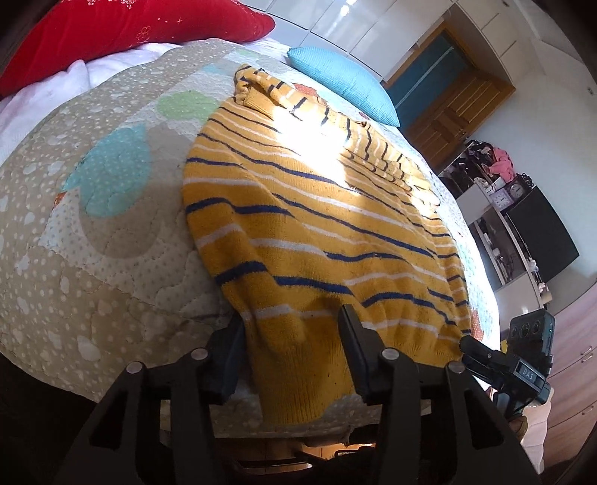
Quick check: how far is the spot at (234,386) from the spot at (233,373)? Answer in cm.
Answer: 0.5 centimeters.
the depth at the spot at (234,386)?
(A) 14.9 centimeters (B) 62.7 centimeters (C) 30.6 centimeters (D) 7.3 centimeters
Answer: (D) 7.3 centimeters
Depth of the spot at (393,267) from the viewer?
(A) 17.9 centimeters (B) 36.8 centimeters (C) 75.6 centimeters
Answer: (A) 17.9 centimeters
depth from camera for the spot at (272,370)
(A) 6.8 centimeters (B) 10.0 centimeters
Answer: (B) 10.0 centimeters
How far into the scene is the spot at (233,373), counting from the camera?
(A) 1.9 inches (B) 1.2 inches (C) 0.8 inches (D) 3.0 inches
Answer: (D) 3.0 inches
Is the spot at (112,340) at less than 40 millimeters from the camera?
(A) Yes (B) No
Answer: (B) No
